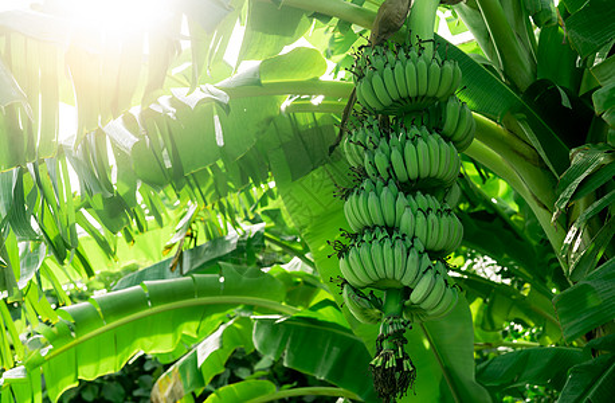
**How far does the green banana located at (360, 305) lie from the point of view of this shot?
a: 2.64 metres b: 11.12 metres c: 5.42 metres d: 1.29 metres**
a

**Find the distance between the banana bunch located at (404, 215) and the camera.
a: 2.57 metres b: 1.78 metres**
a

